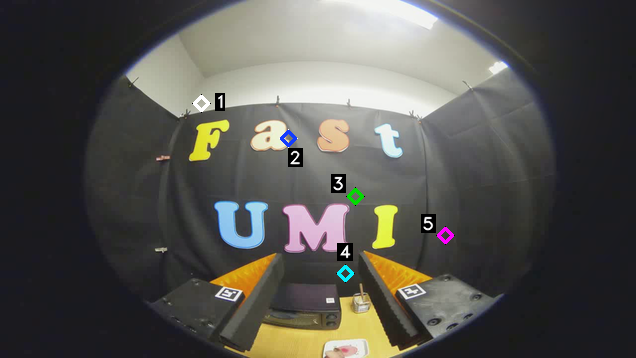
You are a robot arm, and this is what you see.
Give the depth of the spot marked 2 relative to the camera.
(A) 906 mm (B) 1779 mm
A

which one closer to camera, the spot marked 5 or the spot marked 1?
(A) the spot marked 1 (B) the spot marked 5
B

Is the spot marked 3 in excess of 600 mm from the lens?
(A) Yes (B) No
A

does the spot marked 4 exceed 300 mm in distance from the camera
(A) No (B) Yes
B

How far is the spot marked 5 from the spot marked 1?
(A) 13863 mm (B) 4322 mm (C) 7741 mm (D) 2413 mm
D

